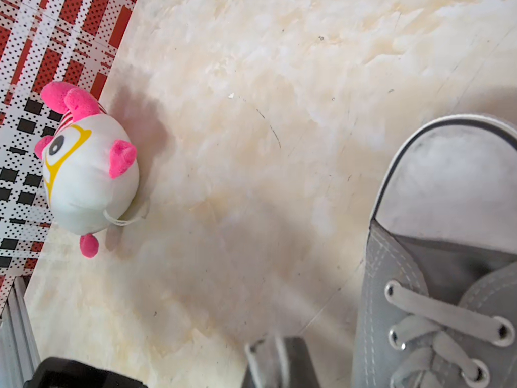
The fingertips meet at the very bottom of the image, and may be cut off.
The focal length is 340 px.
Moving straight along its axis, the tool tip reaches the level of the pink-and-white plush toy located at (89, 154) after 0.24 m.
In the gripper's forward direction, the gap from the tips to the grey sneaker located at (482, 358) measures 0.02 m.
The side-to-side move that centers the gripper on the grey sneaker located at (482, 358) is 0.07 m to the right.
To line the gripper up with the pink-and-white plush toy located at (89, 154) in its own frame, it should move 0.19 m to the left and 0.05 m down.
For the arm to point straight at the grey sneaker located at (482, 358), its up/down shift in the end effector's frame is 0.02 m down.
